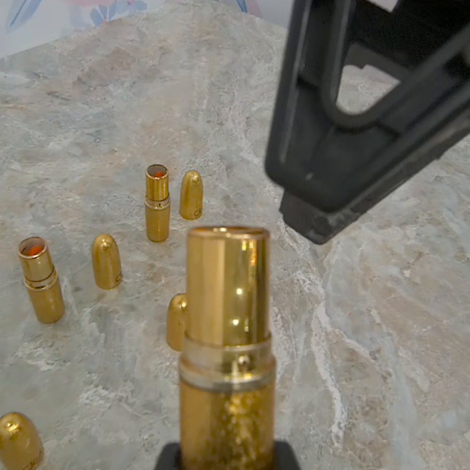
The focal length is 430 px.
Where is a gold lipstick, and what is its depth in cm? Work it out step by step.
Position in the image: (225, 356)
Opposite edges: (180, 397), (273, 397)
Size in the image = 273 - 180 = 93 px
Actual size ≈ 1.7 cm
Depth = focal length · actual size / size in the image = 430 · 1.7 / 93 = 7.9 cm
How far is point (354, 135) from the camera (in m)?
0.08
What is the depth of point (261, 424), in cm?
7.9
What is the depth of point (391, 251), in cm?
36.0
